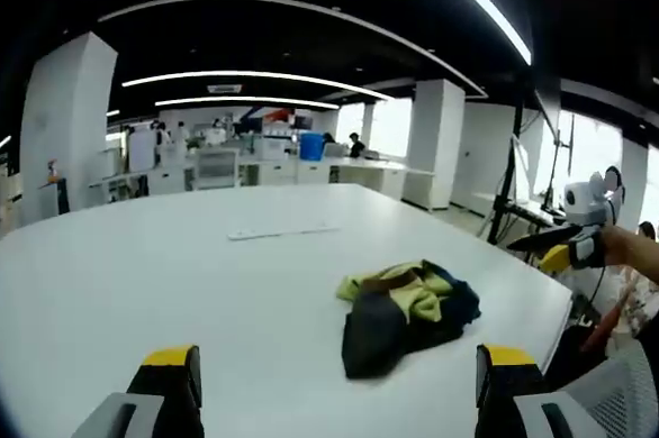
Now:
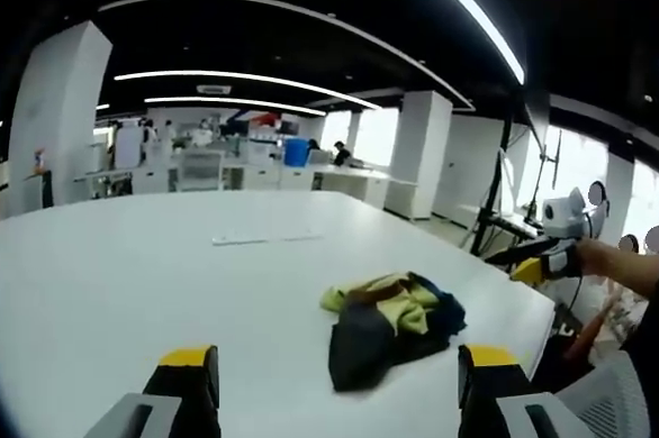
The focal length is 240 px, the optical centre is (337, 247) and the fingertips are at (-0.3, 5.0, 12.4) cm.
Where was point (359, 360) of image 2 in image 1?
[371, 348]
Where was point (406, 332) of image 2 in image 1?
[419, 320]
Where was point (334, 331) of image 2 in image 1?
[348, 320]
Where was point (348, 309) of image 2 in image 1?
[361, 298]
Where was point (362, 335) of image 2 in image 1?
[375, 323]
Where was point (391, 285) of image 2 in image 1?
[404, 273]
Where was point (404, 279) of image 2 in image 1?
[417, 267]
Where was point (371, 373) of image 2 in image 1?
[384, 361]
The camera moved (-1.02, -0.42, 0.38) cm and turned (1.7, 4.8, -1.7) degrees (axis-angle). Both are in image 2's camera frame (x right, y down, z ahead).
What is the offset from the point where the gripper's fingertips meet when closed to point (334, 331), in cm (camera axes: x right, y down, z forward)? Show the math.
Match in image 1: (348, 320)
Lens distortion: small
With the camera's turn undone = (348, 320) rotated by (-1.7, -4.8, 1.7) degrees = (326, 328)
Parallax in x = 326 − 334 = -8 px, too small to triangulate
Estimated depth ≈ 29.4 cm
Right of the camera ≈ -0.4 cm
Down from the camera ≈ 10.8 cm
Offset = (right, down, depth) − fingertips = (-0.4, 10.8, 29.4) − (-0.3, 5.0, 12.4) = (-0.1, 5.8, 17.0) cm
Would closing now pinch that exact spot? no
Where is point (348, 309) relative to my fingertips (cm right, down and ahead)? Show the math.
Match in image 1: (361, 298)
Lens distortion: small
With the camera's turn undone = (361, 298) rotated by (-1.7, -4.8, 1.7) degrees = (339, 306)
Parallax in x = 339 − 348 = -9 px, too small to triangulate
Estimated depth ≈ 31.0 cm
Right of the camera ≈ 1.3 cm
Down from the camera ≈ 8.2 cm
Offset = (right, down, depth) − fingertips = (1.3, 8.2, 31.0) − (-0.3, 5.0, 12.4) = (1.6, 3.2, 18.6) cm
Would closing now pinch that exact spot? no
